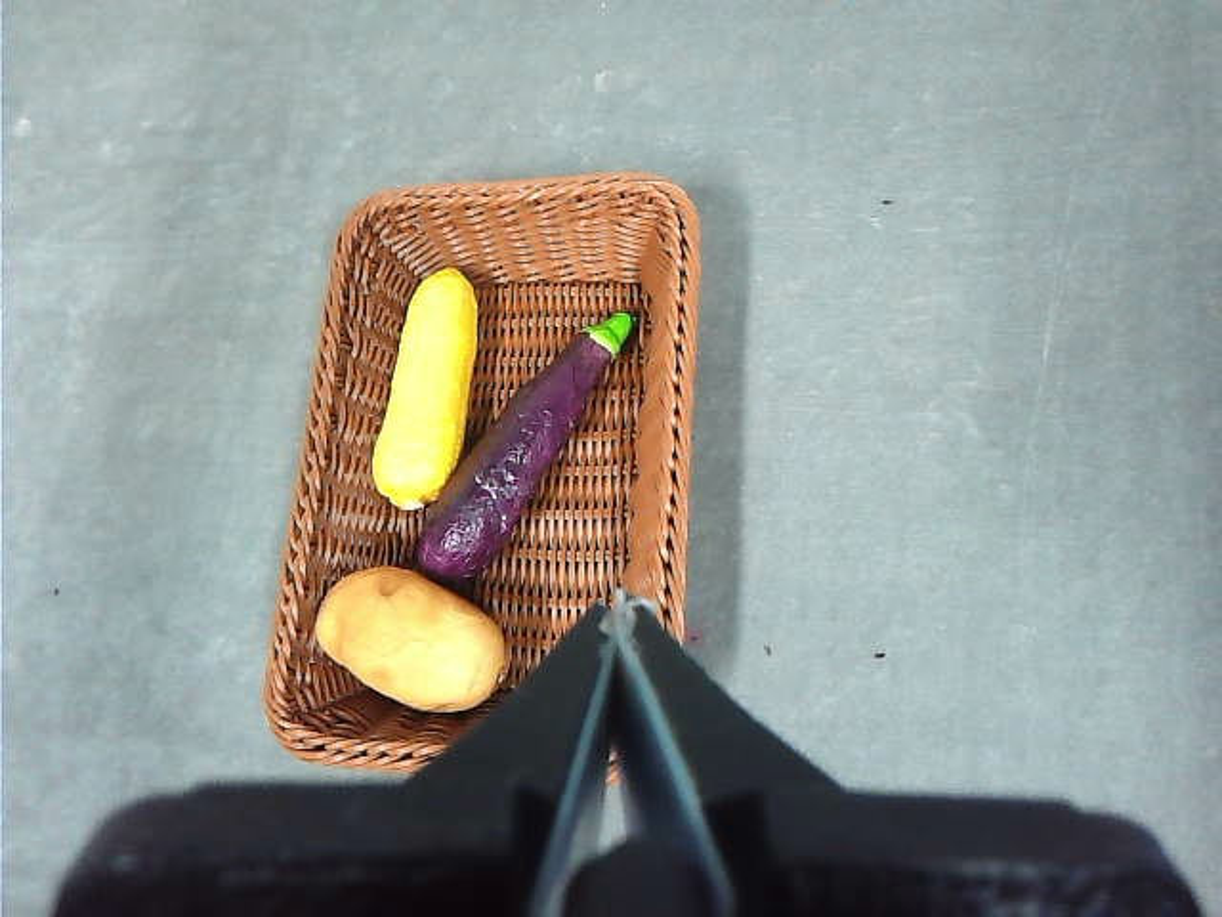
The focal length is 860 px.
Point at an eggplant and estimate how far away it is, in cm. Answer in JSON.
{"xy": [520, 453], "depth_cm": 41.7}
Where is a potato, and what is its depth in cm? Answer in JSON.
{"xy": [411, 640], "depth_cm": 38.5}
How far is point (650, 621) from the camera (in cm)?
11.9
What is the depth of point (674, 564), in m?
0.39
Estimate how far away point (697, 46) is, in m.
0.53
